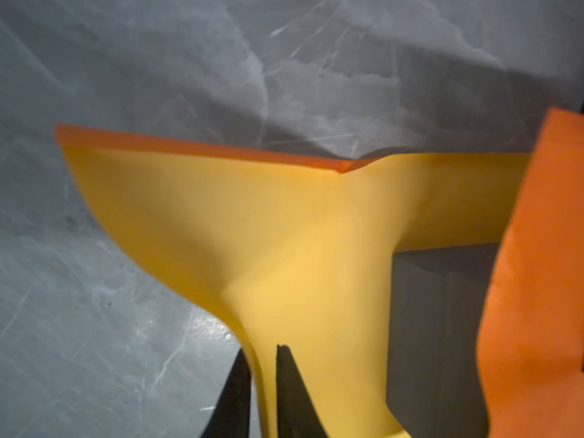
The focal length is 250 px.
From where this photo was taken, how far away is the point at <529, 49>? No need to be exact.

Somewhere near 216 millimetres.

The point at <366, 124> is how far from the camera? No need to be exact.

Roughly 180 millimetres from the viewpoint.

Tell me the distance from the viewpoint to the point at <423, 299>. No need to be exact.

165 millimetres, roughly.

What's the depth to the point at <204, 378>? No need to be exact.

I'd estimate 169 millimetres.

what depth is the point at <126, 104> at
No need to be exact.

It's about 137 millimetres away.

